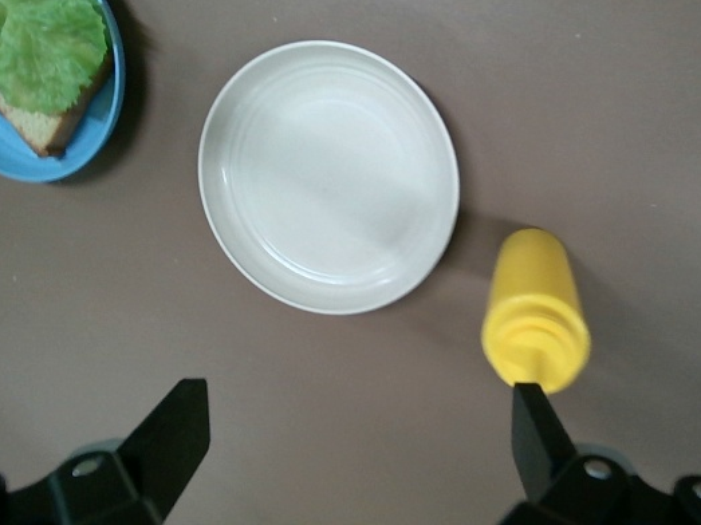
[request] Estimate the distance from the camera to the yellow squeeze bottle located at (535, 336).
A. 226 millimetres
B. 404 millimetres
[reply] A. 226 millimetres
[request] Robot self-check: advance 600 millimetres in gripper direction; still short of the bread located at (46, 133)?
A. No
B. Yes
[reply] A. No
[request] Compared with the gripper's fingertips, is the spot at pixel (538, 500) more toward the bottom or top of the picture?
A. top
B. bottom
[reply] B. bottom
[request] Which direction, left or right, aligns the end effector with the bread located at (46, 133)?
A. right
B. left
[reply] B. left
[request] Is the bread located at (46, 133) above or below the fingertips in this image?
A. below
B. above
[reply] B. above
